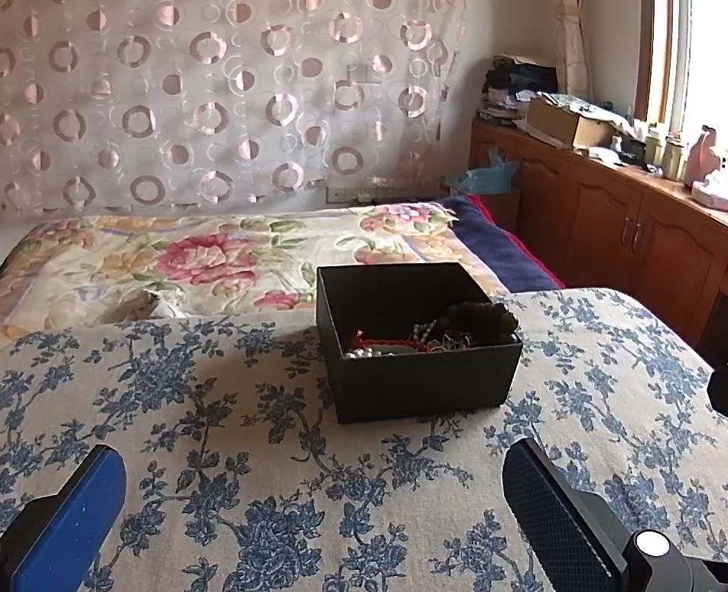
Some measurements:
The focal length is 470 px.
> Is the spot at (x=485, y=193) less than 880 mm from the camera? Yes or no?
no
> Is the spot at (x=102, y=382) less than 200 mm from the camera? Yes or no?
no
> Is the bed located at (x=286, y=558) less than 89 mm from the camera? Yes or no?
no
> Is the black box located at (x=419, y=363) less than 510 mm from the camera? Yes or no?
yes
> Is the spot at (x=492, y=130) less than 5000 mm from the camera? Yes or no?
yes
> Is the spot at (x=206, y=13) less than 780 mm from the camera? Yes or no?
no
